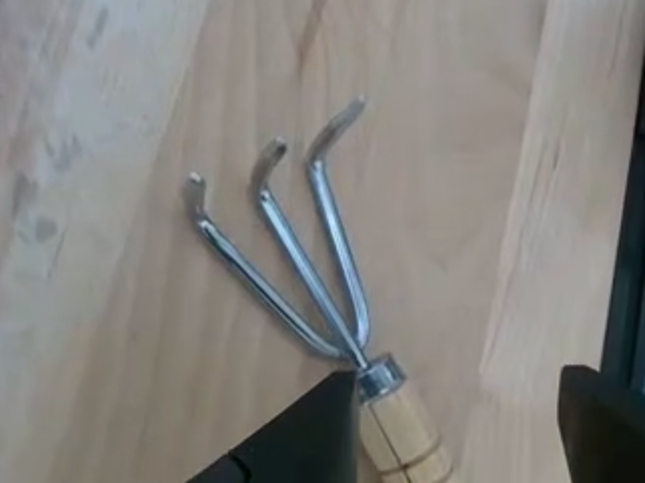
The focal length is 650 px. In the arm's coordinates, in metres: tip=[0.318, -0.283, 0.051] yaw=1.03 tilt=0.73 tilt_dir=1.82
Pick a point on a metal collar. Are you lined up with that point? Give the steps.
Metal collar: pixel (379, 381)
Where the gripper would land if lowered straight down: (318, 384)
Offset right in the picture ≈ 0.009 m
Offset up in the picture ≈ 0.001 m
Picture right, in the arm's axes = (cos(yaw), sin(yaw)) = (cos(1.03), sin(1.03)) = (0.515, 0.857)
Picture up, in the arm's axes = (-sin(yaw), cos(yaw)) = (-0.857, 0.515)
Move = offset right × picture right + offset up × picture up = 0.009 × (0.515, 0.857) + 0.001 × (-0.857, 0.515) = (0.004, 0.008) m
New position = tip + move = (0.318, -0.283) + (0.004, 0.008) = (0.322, -0.275) m
Length of the move = √(0.004² + 0.008²) = 0.009 m
Lined up (within 0.02 m)? 0.009 < 0.02, so yes
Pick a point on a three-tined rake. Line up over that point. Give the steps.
Three-tined rake: pixel (291, 251)
Where the gripper would land if lowered straight down: (318, 384)
Offset right in the picture ≈ -0.008 m
Offset up in the picture ≈ 0.031 m
Picture right, in the arm's axes = (cos(yaw), sin(yaw)) = (cos(1.03), sin(1.03)) = (0.515, 0.857)
Picture up, in the arm's axes = (-sin(yaw), cos(yaw)) = (-0.857, 0.515)
Move = offset right × picture right + offset up × picture up = -0.008 × (0.515, 0.857) + 0.031 × (-0.857, 0.515) = (-0.031, 0.009) m
New position = tip + move = (0.318, -0.283) + (-0.031, 0.009) = (0.287, -0.274) m
Length of the move = √((-0.031)² + 0.009²) = 0.032 m
Lined up already (within 0.02 m)? 0.032 ≥ 0.02, so no
